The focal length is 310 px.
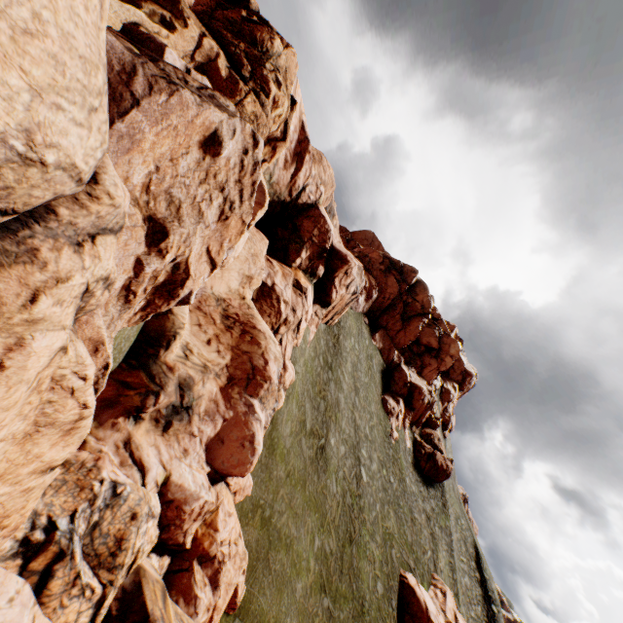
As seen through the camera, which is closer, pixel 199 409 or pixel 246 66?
pixel 199 409

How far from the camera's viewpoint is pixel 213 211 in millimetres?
8258

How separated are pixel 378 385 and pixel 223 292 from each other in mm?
33516

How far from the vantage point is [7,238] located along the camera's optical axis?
2.91m

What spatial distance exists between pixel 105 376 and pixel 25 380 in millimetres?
4633

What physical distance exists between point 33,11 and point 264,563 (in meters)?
20.5

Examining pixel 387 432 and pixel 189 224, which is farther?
pixel 387 432

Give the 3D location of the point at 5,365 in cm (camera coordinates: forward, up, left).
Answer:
(308, -53, 303)

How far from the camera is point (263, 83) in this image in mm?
12906

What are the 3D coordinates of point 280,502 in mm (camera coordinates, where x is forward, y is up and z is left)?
(18391, -11293, 1810)

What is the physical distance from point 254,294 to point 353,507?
2152cm

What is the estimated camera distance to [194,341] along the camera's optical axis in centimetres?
1169

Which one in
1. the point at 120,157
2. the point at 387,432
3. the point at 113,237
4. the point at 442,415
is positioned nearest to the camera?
the point at 113,237

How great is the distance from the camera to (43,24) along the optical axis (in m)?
2.13

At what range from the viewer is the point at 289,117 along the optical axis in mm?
16812

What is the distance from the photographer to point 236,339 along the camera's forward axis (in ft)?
43.4

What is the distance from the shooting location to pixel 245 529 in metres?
15.5

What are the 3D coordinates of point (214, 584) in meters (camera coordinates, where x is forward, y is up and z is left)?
(12.16, -10.66, 3.78)

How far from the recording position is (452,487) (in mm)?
65750

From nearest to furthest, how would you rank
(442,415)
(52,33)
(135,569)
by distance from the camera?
(52,33) < (135,569) < (442,415)

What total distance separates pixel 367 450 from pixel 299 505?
14.8m

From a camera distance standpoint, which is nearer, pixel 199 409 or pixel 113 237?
pixel 113 237

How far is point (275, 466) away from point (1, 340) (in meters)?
18.0
